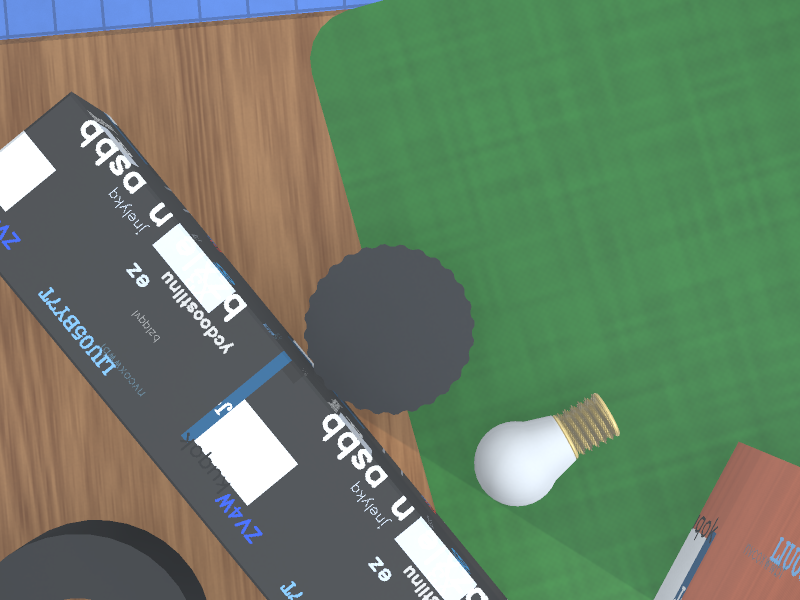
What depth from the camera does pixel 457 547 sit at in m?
0.298

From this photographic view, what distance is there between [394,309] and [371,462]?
0.044 m

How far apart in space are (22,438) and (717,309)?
0.204 meters

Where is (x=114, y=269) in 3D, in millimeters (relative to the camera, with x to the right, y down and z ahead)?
(-72, -8, 277)

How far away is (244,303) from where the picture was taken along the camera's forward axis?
0.277 meters

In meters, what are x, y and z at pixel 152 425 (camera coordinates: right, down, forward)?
(-0.063, 0.032, 0.277)

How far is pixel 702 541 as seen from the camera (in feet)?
0.990

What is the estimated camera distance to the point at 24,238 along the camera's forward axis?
27.7 centimetres

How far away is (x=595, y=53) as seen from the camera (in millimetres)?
315

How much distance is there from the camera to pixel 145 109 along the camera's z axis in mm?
316

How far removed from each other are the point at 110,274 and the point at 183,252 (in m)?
0.019

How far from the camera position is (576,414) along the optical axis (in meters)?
0.301

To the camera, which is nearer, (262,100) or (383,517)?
(383,517)

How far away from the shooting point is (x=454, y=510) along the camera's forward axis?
12.41 inches

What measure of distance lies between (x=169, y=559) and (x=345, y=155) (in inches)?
4.90

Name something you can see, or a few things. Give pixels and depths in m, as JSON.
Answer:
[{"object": "bulb", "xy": [539, 451], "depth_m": 0.294}]

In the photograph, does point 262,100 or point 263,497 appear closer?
point 263,497

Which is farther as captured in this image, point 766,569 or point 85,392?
point 85,392
